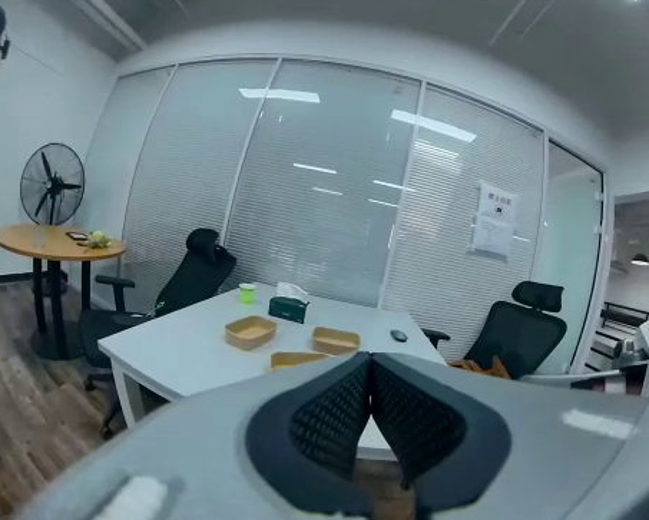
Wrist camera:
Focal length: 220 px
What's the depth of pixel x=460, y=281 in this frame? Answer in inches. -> 47.9 inches
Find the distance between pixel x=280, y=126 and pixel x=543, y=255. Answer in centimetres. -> 212.8 centimetres
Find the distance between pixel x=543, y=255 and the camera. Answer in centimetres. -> 112.0 centimetres
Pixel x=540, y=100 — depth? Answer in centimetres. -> 100.3 centimetres
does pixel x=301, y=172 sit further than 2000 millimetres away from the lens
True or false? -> false
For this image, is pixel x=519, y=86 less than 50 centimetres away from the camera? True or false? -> false
